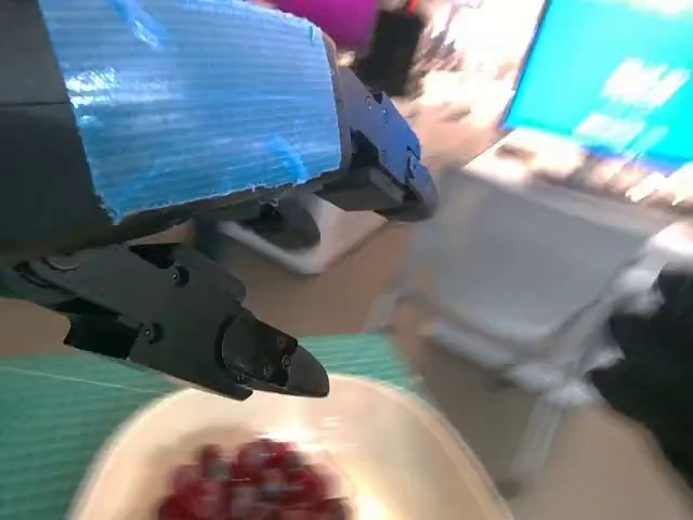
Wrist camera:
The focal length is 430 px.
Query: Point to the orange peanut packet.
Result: not in frame
